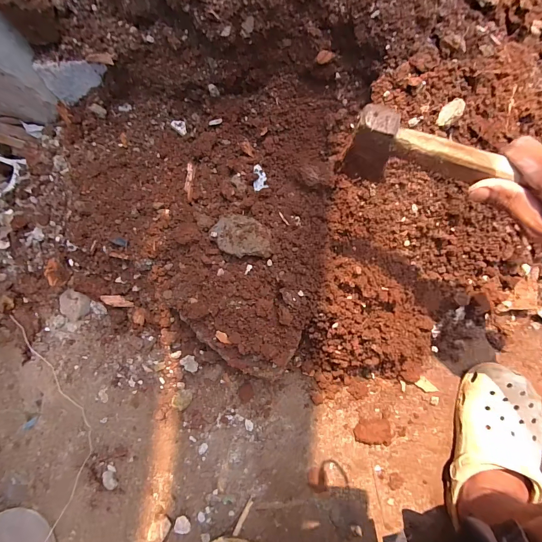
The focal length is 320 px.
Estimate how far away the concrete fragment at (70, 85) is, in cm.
56.6
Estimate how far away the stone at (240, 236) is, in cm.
43.9
